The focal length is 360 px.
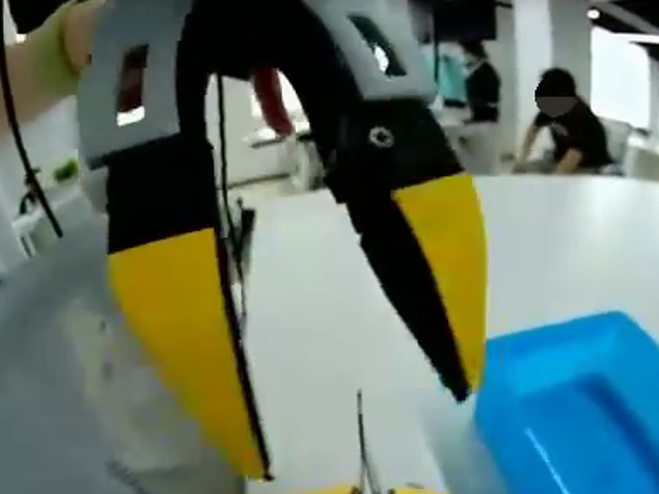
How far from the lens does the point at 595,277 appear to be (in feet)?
1.04

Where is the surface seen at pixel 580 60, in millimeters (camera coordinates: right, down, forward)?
(2435, -2093, 2680)

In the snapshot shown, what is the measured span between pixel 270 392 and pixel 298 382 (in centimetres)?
2.1

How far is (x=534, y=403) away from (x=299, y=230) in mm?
391

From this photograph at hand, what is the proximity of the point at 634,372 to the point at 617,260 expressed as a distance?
261 millimetres

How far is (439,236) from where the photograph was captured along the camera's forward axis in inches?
2.62

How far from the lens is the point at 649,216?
0.49 m

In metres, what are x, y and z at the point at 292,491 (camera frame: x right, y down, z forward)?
(-0.023, 0.127, 0.158)

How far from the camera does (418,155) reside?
7.0 centimetres

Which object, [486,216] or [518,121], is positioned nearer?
[486,216]

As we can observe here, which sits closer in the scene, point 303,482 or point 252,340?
point 303,482

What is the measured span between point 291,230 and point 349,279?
0.592 ft

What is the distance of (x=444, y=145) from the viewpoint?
2.84 inches

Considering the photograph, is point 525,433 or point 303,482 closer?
point 525,433

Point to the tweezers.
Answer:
(359, 449)

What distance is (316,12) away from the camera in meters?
0.07

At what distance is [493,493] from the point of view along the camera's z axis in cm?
13.8

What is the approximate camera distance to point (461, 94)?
5.115 feet
